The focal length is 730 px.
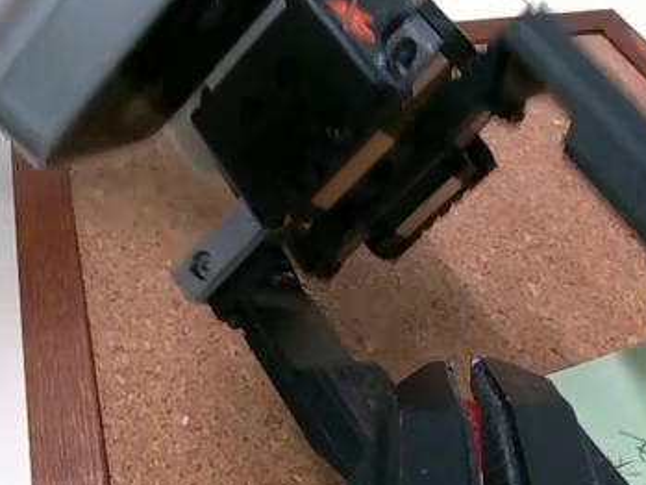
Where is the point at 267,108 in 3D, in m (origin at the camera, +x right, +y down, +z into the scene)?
(-0.009, -0.023, 0.130)

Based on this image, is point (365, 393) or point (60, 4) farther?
point (365, 393)

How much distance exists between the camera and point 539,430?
0.235 feet

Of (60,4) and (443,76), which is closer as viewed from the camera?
(60,4)

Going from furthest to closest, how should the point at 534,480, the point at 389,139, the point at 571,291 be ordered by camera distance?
the point at 571,291, the point at 389,139, the point at 534,480

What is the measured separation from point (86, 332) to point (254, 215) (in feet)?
0.330

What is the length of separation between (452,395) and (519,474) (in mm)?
14

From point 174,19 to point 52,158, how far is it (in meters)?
0.024

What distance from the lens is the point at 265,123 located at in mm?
131

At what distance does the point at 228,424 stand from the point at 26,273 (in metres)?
0.084

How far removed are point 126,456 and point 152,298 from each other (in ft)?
0.174

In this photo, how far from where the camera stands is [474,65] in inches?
5.82

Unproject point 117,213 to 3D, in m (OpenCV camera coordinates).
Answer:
(-0.068, -0.009, 0.251)

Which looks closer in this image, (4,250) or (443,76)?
(443,76)

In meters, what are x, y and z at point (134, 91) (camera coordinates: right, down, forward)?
(-0.026, -0.021, 0.107)

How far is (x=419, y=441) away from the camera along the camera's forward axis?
70 millimetres

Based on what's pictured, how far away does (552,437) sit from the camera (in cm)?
7.0

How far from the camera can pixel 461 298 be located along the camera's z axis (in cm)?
23.0

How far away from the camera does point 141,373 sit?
0.205 metres

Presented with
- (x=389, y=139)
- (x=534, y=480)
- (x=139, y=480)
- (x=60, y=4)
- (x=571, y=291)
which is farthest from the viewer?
(x=571, y=291)

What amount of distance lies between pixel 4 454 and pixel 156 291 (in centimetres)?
6.3

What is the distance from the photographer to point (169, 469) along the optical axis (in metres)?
0.185

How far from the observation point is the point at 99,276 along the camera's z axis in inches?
9.08
